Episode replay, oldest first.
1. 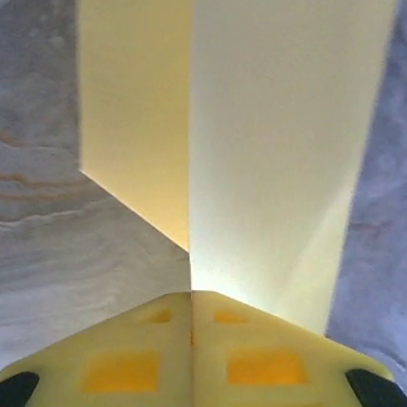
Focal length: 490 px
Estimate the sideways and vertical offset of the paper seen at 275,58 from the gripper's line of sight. Right 2.2 cm; up 3.6 cm.
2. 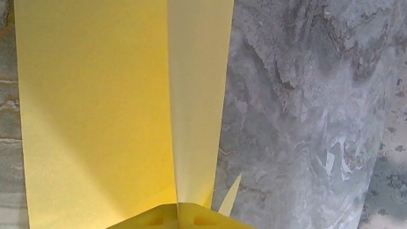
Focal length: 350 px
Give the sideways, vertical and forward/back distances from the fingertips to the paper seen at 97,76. Left 2.6 cm; up 2.8 cm; forward 3.6 cm.
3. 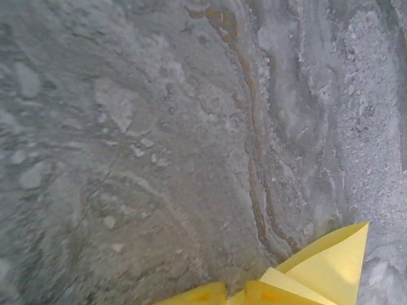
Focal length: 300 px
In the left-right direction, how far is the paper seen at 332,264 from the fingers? Right 4.5 cm.
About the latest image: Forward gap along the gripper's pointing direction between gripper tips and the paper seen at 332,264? About 3.8 cm.
